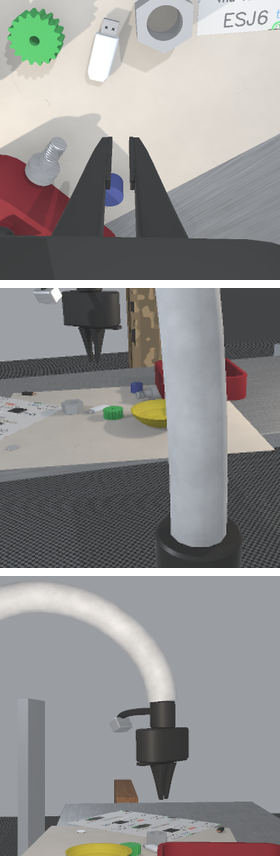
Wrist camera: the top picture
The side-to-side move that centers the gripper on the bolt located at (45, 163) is 3 inches left.
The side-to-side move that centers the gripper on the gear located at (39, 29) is 2 inches left.
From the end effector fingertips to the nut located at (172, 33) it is 4 inches.
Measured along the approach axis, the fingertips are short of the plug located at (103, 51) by 3 inches.
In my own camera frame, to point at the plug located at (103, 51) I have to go up.
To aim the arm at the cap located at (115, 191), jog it 0 inches left and 5 inches down.
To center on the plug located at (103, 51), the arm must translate left.
